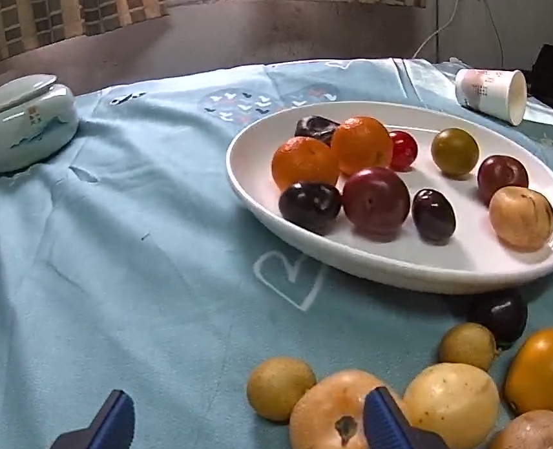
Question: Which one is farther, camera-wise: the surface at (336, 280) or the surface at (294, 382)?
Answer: The surface at (336, 280)

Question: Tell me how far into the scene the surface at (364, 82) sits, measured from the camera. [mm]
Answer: 530 mm

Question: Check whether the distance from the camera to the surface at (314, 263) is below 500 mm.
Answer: Yes

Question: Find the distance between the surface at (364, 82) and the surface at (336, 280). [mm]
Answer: 405 mm

